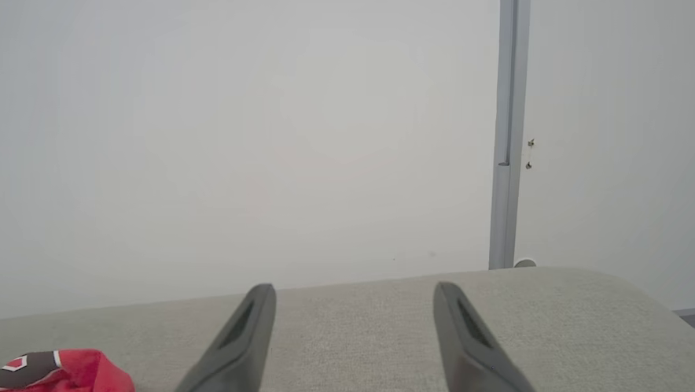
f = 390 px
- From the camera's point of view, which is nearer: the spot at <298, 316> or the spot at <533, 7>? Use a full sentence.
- Between the spot at <298, 316> and the spot at <533, 7>, the one closer to the camera is the spot at <298, 316>.
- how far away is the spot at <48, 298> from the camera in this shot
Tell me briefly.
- The spot at <48, 298> sits 66.3 centimeters from the camera.
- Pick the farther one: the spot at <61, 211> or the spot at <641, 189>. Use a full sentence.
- Of the two, the spot at <61, 211> and the spot at <641, 189>, the farther is the spot at <641, 189>.
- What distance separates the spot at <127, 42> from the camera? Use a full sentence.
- The distance from the camera to the spot at <127, 42> is 55.9 centimeters.
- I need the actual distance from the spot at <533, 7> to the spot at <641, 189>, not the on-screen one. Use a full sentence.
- Taking depth into account, the spot at <533, 7> and the spot at <641, 189> are 39.2 centimeters apart.
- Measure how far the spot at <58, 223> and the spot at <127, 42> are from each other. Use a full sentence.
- Measured in 3D, the distance from the spot at <58, 223> to the spot at <127, 42> is 31.3 centimeters.
